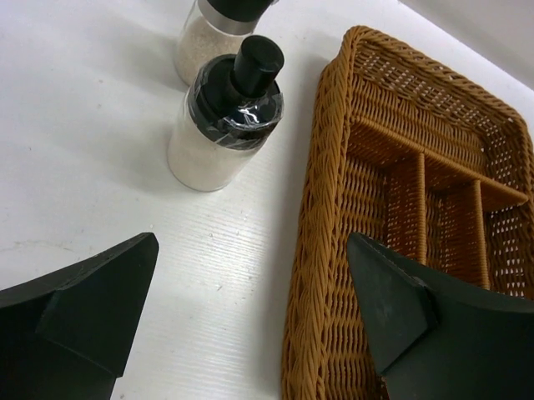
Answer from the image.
Query: To pick up the dark-lidded jar at (x=232, y=107), how wide is it across? In centimeters, please. Just the number.
Result: 5.5
Query: Which of these two is further from the camera: the wicker tray, the dark-lidded jar at (x=232, y=107)?
Result: wicker tray
Query: Hey, how wide's the round black cap at (x=259, y=62)? In centimeters, please. Just the number.
Result: 2.3
